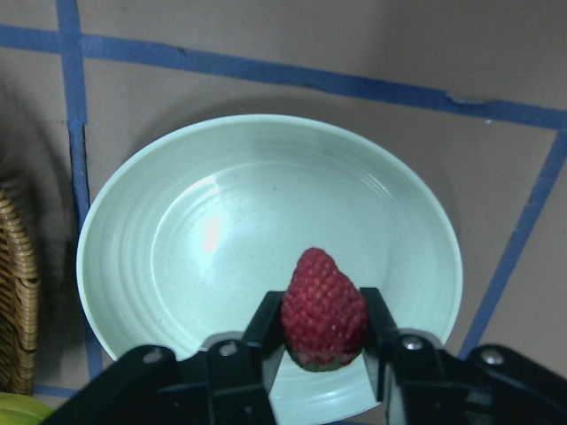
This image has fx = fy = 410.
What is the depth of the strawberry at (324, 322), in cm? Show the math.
Physical span: about 4.0 cm
Edge pixels: (324, 251), (324, 370)
Apparent span = 370 - 251 = 119 px
Depth = focal length * physical span / apparent span = 410 * 4.0 / 119 = 13.8 cm
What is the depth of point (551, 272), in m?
0.236
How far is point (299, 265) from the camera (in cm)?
15.0
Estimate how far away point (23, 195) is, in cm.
21.7
